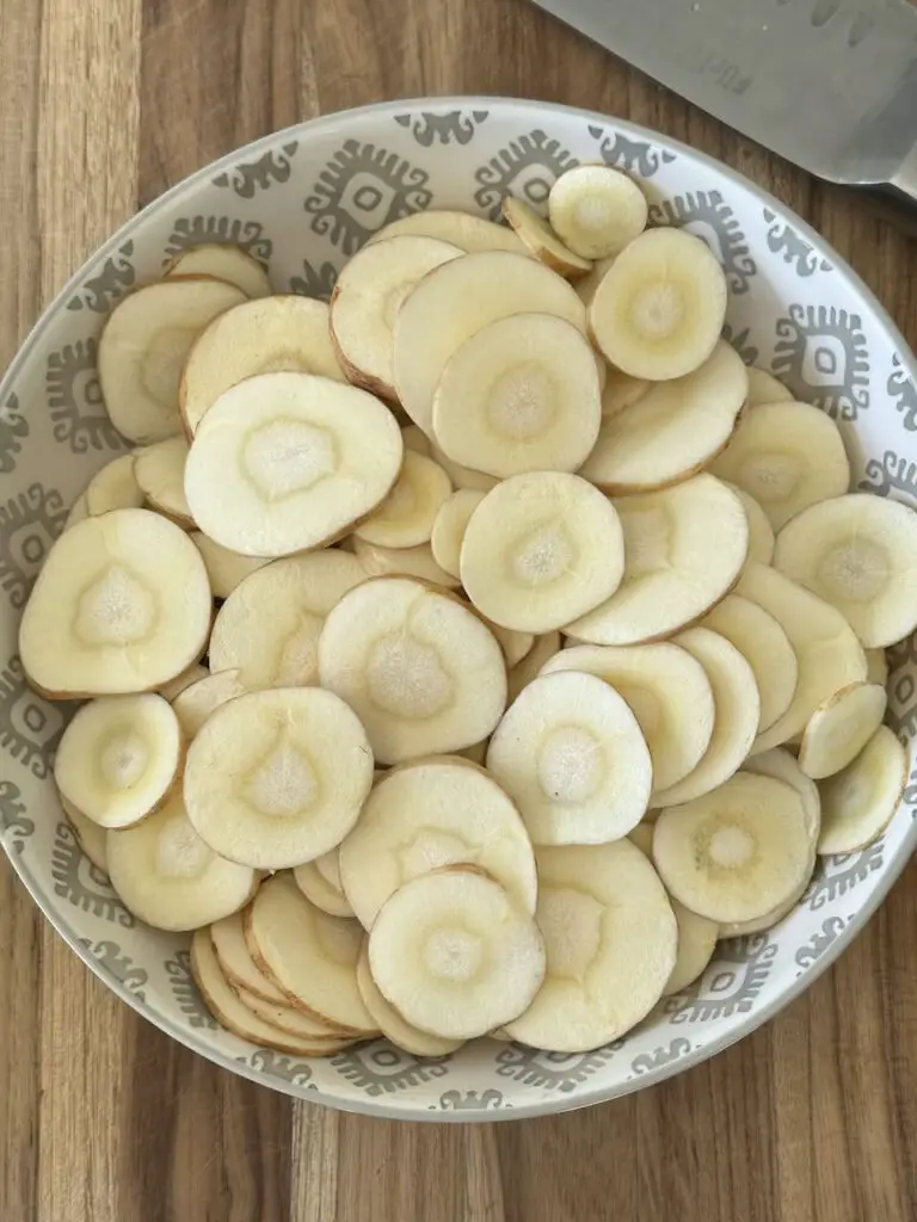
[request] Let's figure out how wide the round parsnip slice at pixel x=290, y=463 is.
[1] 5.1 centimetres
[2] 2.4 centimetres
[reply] [1] 5.1 centimetres
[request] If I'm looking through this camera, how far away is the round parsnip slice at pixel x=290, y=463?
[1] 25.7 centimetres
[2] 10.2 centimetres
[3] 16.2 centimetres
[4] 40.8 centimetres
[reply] [4] 40.8 centimetres
